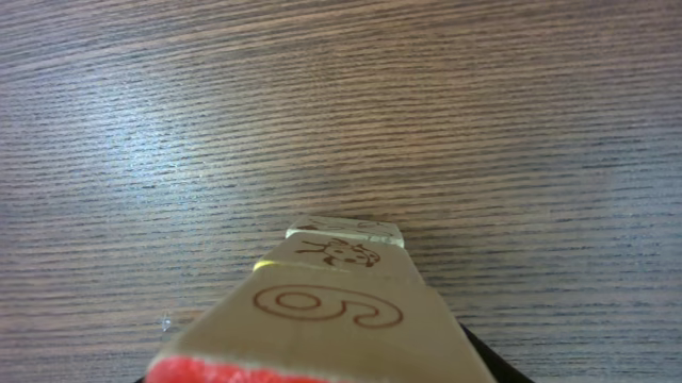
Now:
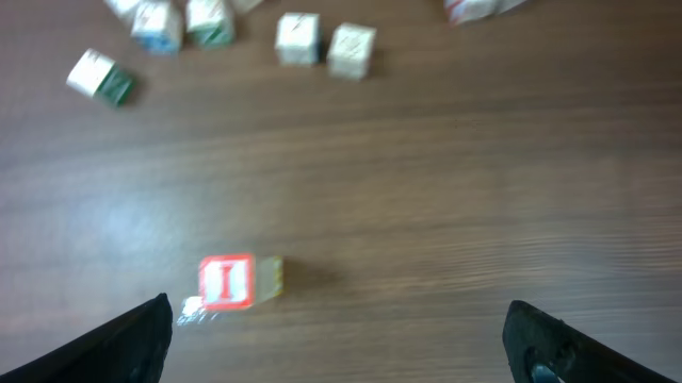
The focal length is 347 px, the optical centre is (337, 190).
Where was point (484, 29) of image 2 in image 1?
out of view
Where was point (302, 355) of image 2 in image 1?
out of view
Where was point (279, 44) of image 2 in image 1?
out of view
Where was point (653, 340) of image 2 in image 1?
out of view
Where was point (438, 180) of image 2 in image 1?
out of view
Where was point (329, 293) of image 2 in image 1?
[508, 306]
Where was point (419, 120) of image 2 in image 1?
out of view
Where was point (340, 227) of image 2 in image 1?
[540, 145]
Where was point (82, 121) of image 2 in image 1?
out of view
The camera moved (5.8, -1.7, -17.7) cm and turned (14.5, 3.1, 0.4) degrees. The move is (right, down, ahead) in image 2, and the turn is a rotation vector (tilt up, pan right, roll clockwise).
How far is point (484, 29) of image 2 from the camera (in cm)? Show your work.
In image 1: out of view, so can't triangulate
Depth ≈ 33.2 cm
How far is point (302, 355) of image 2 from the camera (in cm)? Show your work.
In image 1: out of view, so can't triangulate
Depth ≈ 27.2 cm
